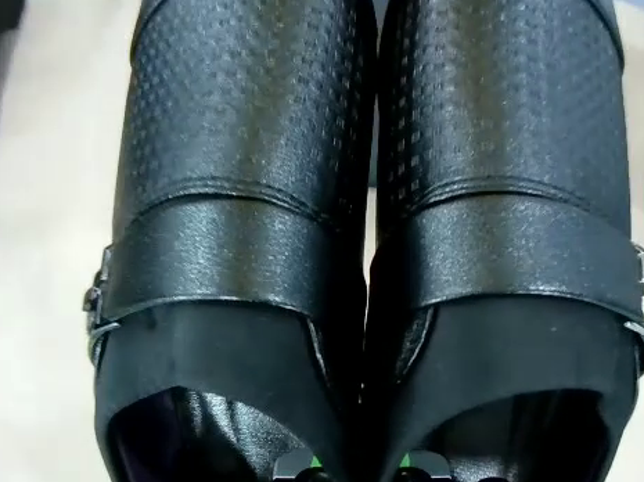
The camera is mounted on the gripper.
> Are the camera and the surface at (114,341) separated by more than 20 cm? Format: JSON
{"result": false}
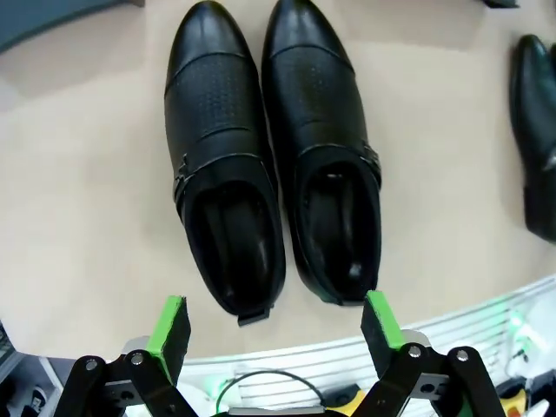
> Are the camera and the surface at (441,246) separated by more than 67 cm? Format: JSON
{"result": false}
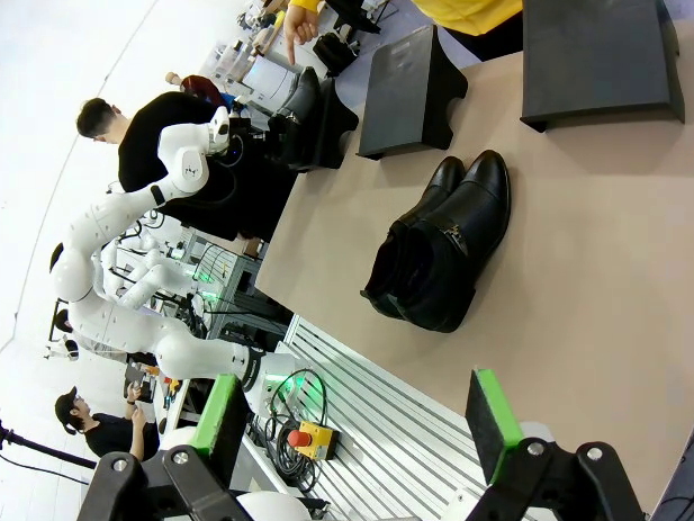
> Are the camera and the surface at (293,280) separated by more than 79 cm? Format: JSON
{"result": true}
